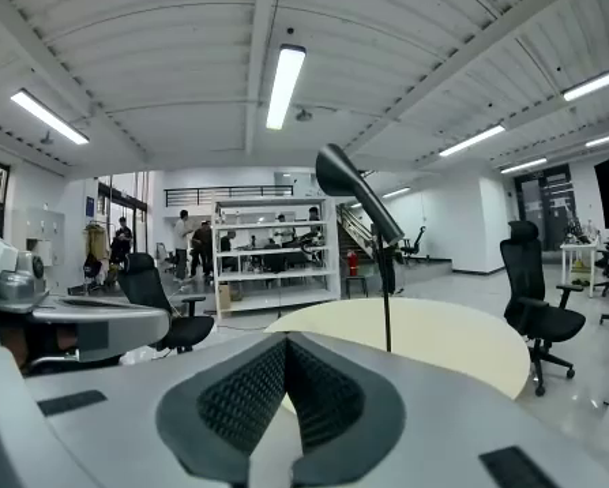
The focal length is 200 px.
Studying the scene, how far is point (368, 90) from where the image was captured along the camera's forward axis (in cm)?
218.3

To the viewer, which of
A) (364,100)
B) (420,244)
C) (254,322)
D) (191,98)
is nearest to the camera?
(191,98)

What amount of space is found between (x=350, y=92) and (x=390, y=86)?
1.649 ft

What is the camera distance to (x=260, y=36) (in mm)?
1145

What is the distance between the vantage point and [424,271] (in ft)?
15.72

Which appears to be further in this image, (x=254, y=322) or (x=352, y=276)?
(x=352, y=276)

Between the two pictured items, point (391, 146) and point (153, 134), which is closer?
point (153, 134)

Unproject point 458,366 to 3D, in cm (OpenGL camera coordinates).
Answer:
(46.6, -37.0, -50.9)

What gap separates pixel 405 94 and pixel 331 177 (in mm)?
2760

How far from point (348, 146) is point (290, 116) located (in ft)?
5.03

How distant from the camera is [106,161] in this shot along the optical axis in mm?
2860

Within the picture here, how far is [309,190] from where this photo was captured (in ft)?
20.21

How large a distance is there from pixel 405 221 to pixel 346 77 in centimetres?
491.8

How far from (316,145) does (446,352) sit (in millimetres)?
3858

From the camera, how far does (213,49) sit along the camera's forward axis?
53.04 inches

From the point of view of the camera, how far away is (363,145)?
340.6 centimetres

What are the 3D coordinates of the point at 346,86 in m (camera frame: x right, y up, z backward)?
(0.542, 1.884, -2.104)

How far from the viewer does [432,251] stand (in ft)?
17.72

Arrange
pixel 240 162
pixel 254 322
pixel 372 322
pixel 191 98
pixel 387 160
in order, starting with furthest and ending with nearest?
pixel 387 160 → pixel 240 162 → pixel 254 322 → pixel 191 98 → pixel 372 322

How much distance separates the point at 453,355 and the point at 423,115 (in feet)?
11.31

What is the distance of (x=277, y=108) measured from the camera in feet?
6.35

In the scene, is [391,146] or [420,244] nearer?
[391,146]

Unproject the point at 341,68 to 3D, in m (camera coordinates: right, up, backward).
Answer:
(0.431, 1.873, -1.804)
